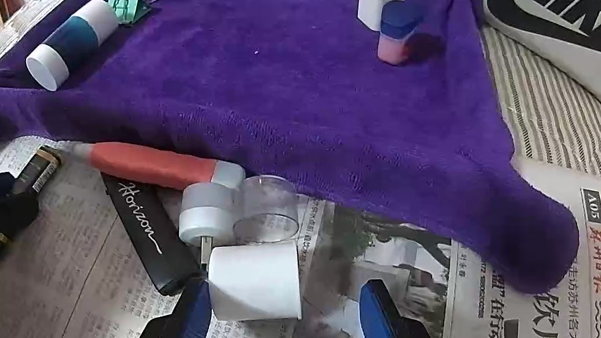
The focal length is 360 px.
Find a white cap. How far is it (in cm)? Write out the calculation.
Location: (259, 280)
Opposite edges: (251, 245), (257, 319)
Span in pixels = √((257 - 251)² + (319 - 245)²) = 74 px
True span ≈ 2.6 cm
Distance = focal length · true span / span in pixels = 360 · 2.6 / 74 = 12.6 cm
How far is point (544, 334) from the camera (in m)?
0.117
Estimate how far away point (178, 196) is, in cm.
16.4
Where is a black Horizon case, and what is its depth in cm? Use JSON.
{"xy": [148, 231], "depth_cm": 14.6}
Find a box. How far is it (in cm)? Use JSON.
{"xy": [41, 167], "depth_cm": 17.2}
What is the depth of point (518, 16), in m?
0.201
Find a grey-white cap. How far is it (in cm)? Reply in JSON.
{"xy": [206, 214], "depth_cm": 13.7}
